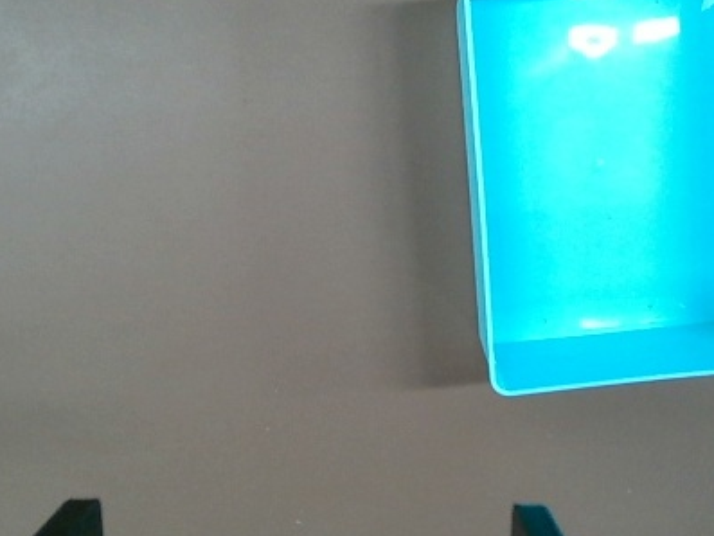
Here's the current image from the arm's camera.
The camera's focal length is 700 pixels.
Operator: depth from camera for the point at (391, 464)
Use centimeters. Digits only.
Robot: 64.5
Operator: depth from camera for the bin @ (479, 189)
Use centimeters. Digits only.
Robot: 50.8
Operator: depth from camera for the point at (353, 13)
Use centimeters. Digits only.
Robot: 57.3
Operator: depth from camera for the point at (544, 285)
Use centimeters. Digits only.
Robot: 61.6
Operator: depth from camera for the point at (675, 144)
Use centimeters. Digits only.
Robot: 59.4
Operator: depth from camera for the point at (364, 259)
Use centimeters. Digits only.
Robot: 61.0
